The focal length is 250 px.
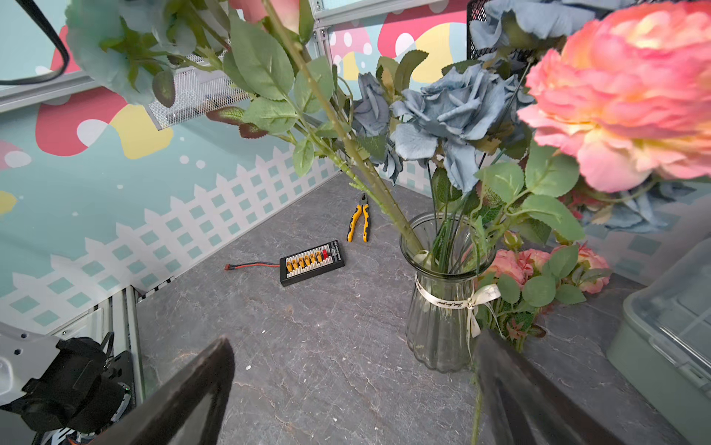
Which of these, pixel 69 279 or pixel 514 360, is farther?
pixel 69 279

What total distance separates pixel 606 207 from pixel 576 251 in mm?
320

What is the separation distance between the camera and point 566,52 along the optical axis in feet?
0.406

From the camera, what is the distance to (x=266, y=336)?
0.468 metres

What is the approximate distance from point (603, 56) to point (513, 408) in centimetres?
13.1

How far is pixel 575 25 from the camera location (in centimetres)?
17.4

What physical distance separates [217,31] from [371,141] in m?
0.133

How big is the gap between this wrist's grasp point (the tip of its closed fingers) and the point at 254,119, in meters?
0.162

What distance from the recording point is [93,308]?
1.986ft

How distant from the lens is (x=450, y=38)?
1.657 ft

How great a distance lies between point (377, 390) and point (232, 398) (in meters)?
0.233

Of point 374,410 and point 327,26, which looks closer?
point 374,410

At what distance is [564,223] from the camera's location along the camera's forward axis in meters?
0.152

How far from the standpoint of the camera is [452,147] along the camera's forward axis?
20.6 centimetres

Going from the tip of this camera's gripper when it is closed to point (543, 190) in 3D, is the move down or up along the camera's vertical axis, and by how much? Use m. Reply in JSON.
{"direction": "up", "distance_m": 0.065}

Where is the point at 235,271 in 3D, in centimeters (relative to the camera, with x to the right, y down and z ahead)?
(-28.1, 12.9, 61.3)

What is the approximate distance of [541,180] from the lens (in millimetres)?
159

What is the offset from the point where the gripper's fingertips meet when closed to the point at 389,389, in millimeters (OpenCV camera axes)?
(58, 189, 272)

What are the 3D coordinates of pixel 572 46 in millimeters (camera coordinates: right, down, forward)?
(108, -76, 121)

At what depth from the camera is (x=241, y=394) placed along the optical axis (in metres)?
0.400

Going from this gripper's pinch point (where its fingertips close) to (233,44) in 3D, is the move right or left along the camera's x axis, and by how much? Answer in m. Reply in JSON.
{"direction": "left", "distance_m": 0.073}

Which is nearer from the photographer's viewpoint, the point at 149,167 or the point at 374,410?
the point at 374,410

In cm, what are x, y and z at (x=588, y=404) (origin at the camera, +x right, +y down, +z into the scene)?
(30.2, 22.2, 31.5)

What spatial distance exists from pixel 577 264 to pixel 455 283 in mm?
295

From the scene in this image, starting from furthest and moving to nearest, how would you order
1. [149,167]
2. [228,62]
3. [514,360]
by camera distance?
[149,167], [228,62], [514,360]

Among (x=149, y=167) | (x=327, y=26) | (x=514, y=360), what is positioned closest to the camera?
(x=514, y=360)

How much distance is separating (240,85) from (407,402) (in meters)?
0.408
